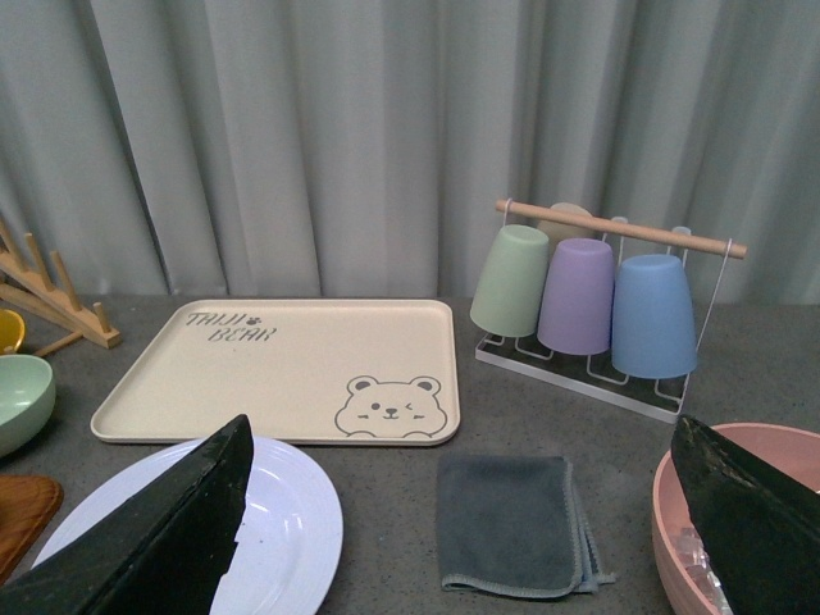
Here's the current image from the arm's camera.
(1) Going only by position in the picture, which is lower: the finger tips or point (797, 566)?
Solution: In the picture, point (797, 566) appears lower than the finger tips.
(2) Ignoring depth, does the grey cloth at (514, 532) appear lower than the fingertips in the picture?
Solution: Yep.
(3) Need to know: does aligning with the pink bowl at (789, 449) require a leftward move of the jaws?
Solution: nope
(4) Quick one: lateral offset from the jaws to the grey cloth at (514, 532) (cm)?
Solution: That's 7.4 centimeters right.
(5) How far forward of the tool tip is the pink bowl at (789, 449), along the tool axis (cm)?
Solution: 20.3 centimeters more.
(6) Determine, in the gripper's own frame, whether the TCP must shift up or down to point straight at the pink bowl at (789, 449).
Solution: Go down.
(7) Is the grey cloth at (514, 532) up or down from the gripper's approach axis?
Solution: Move down.
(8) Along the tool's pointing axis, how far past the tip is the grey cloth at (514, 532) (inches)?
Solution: About 7.4 inches along the axis.
